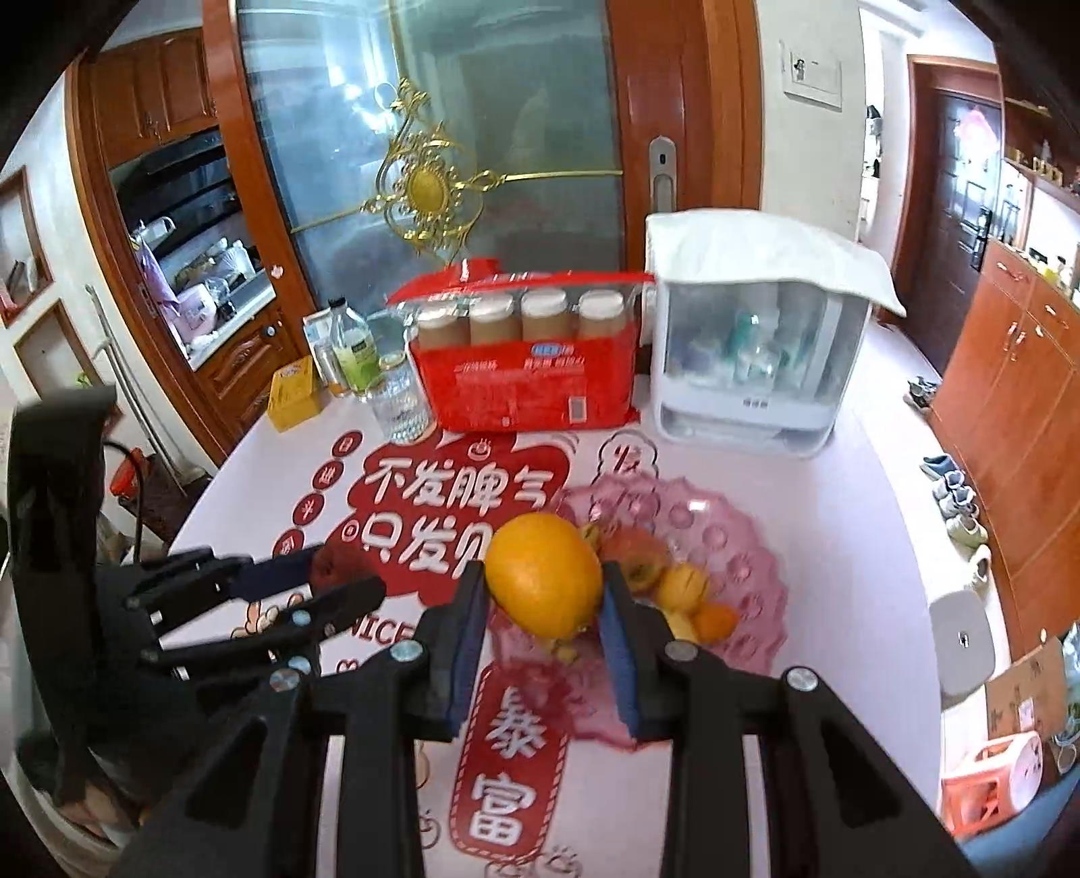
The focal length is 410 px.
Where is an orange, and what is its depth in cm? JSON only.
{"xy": [541, 571], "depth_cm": 10.3}
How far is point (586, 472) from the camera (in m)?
0.53
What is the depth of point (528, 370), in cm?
50.6
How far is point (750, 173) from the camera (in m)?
0.39
